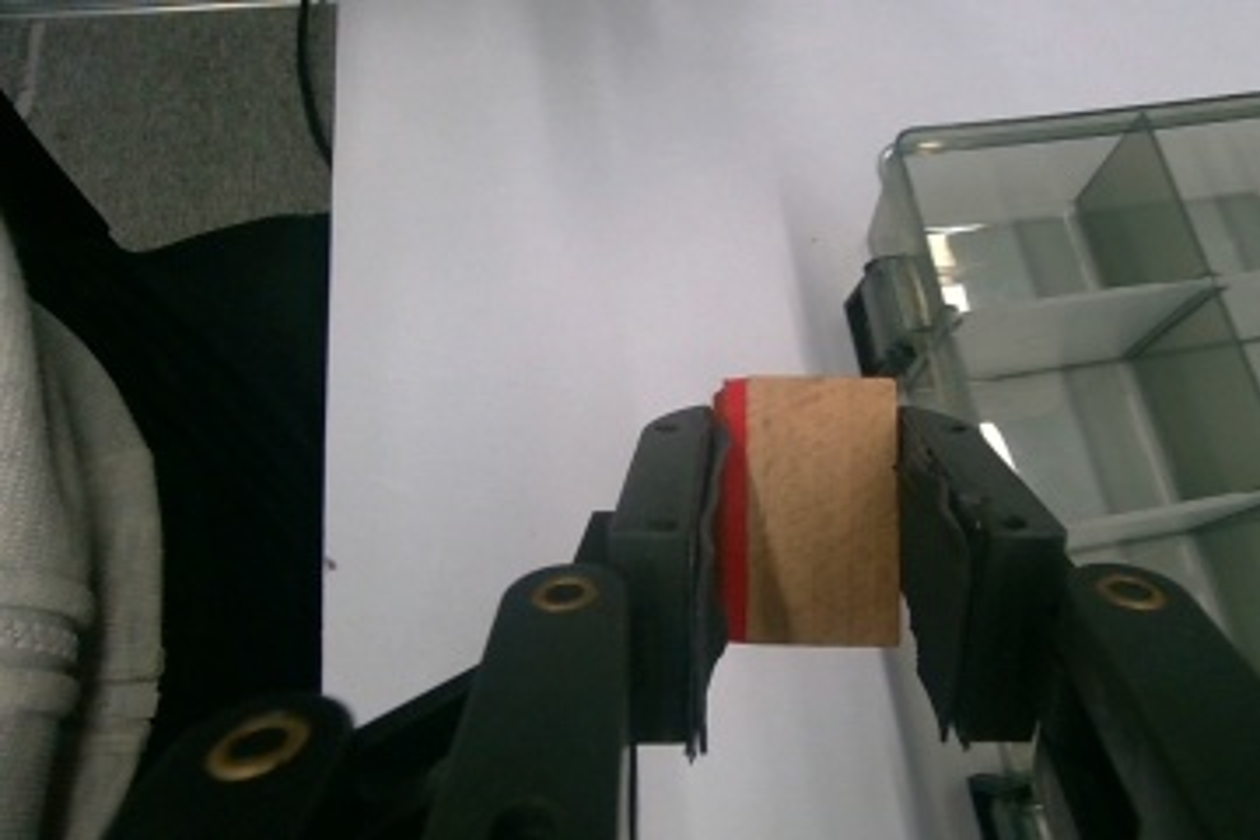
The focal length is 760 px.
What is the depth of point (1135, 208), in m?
0.192
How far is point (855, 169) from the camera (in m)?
0.225
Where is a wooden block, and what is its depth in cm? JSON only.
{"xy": [806, 533], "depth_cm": 8.4}
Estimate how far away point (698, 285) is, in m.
0.210
